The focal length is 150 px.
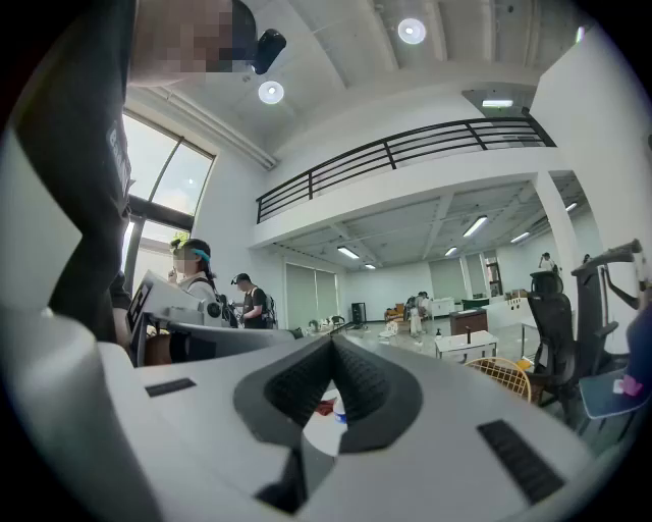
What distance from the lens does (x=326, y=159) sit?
283.5 cm

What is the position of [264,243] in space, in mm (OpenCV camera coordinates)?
(-1353, -331, 3036)

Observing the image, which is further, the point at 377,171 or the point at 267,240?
the point at 267,240

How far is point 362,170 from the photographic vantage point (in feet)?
7.822

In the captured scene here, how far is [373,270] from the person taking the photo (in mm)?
6186

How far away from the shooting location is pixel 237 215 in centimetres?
306.7

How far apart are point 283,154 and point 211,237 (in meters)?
2.764

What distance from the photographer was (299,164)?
3.226 m

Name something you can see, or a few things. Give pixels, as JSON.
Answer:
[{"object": "chair", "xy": [499, 378]}]

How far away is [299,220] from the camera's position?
2554 millimetres

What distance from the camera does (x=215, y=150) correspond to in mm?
2655

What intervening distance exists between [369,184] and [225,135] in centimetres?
344.7

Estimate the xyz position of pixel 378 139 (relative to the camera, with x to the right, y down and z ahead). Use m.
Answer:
(0.893, -2.199, 2.332)

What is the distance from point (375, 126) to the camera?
238.1 centimetres

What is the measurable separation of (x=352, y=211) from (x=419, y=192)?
92.2 centimetres

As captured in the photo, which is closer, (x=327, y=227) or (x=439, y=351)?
(x=439, y=351)

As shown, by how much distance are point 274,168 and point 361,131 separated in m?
2.435

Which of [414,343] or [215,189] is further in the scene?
[414,343]
